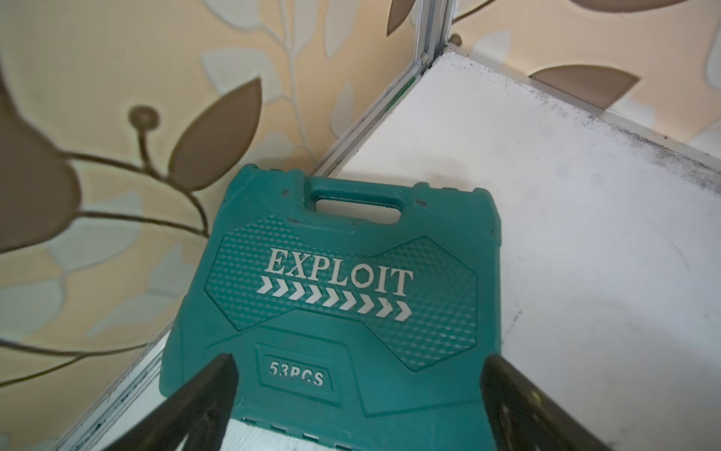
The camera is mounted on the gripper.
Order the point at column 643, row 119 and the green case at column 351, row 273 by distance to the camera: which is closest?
green case at column 351, row 273

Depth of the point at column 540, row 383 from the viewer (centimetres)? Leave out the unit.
20.3

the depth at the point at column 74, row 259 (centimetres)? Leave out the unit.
17.9

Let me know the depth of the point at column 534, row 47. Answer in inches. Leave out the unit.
12.3

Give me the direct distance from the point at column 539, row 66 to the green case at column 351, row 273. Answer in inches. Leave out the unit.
13.8

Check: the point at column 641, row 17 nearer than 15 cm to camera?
No

